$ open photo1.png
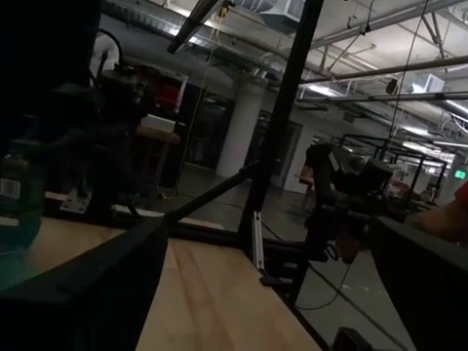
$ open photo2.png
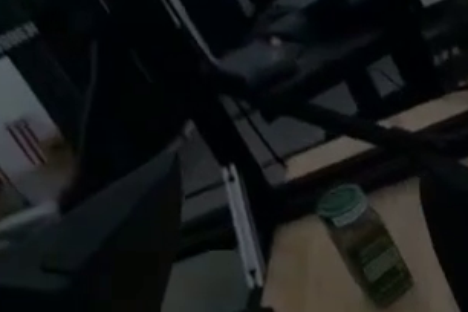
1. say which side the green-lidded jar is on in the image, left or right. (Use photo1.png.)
left
